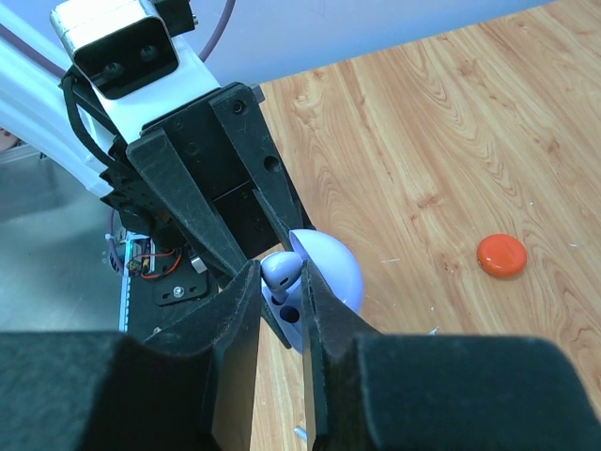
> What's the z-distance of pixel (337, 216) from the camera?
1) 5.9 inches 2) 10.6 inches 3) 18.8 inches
3
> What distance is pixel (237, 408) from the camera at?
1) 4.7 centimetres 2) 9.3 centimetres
2
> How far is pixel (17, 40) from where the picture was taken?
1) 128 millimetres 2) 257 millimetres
2
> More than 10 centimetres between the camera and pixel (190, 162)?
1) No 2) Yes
2
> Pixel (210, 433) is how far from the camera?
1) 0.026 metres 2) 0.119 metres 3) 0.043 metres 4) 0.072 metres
4
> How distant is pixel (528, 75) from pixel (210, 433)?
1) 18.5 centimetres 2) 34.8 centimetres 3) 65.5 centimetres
3
